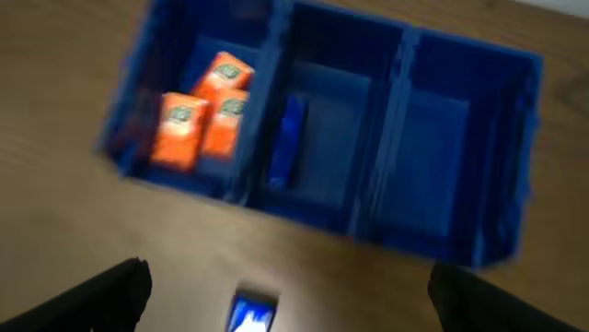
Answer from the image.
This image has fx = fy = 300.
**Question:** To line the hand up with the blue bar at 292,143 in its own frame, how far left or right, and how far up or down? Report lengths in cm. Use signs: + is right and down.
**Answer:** [-0.4, 3.0]

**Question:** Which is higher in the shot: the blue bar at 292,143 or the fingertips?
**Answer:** the blue bar at 292,143

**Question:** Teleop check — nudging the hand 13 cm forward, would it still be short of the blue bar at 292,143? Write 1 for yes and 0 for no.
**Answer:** 1

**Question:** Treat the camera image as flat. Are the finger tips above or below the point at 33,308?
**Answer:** above

